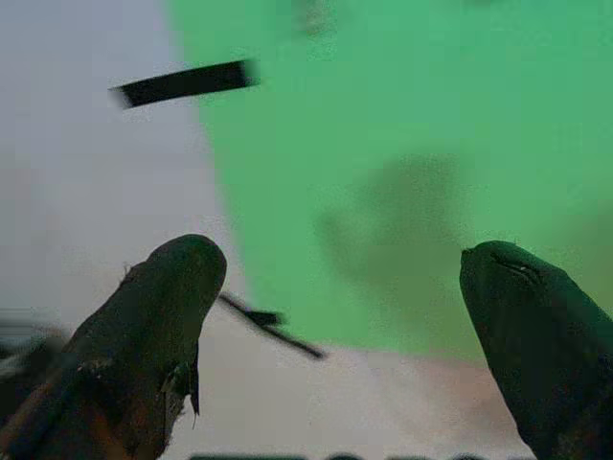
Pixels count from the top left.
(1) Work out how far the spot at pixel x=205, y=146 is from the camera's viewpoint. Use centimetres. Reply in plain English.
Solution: Depth: 29.0 cm.
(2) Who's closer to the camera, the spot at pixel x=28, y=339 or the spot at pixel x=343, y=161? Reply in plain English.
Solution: That's the spot at pixel x=343, y=161.
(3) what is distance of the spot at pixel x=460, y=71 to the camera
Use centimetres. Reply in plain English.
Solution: Close to 21.7 cm.
